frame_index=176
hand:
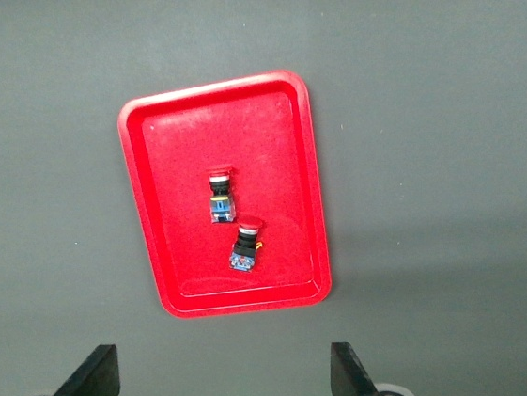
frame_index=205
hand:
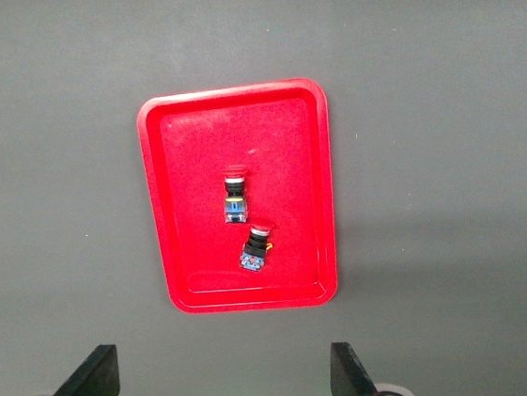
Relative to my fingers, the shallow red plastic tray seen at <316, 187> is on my right.
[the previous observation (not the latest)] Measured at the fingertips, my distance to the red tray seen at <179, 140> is 42 cm.
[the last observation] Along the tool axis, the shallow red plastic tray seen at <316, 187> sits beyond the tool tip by 38 cm.
